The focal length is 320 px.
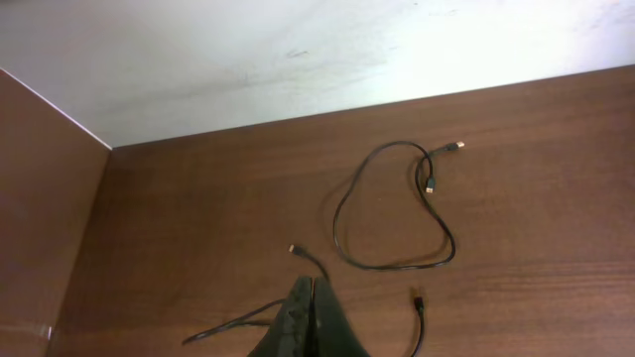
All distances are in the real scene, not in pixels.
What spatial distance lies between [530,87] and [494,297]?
0.46 meters

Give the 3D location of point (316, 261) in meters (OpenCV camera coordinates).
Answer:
(-0.004, 0.147, 0.577)

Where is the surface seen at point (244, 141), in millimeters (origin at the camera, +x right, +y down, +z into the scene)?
(-170, -87, 743)

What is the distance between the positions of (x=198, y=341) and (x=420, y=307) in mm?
372

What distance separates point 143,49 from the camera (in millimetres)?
570

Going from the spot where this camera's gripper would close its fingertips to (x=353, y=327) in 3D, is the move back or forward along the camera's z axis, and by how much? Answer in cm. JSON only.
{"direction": "forward", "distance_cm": 41.8}

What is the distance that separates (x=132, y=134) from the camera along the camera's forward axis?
2.509ft

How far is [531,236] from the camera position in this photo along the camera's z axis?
0.54m

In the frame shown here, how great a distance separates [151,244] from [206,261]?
134 mm

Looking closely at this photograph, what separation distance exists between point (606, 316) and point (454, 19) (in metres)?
0.52

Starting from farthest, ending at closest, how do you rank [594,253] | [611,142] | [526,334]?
[611,142] → [594,253] → [526,334]

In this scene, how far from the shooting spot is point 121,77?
622mm

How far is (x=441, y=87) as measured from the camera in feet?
2.29

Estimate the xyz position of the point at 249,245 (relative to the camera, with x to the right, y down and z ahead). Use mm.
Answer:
(-131, 126, 613)

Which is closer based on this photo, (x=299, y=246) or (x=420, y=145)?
(x=299, y=246)

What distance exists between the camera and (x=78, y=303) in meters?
0.61

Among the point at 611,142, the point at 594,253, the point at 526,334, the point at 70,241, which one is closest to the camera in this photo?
the point at 526,334

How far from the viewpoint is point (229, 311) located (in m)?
0.56

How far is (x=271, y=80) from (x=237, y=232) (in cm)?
31.1

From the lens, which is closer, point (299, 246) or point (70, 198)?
point (299, 246)

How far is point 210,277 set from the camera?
23.41 inches

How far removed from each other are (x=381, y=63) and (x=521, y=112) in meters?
0.31

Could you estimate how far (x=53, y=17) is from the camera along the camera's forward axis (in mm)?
512

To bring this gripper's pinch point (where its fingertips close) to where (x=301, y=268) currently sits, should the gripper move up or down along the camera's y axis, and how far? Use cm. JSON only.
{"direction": "down", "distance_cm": 12.5}

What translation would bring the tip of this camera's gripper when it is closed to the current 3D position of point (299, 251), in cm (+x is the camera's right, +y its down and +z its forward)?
(-3.4, 9.9, 49.6)

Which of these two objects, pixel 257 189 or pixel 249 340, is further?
pixel 257 189

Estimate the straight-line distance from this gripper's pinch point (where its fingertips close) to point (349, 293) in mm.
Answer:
475
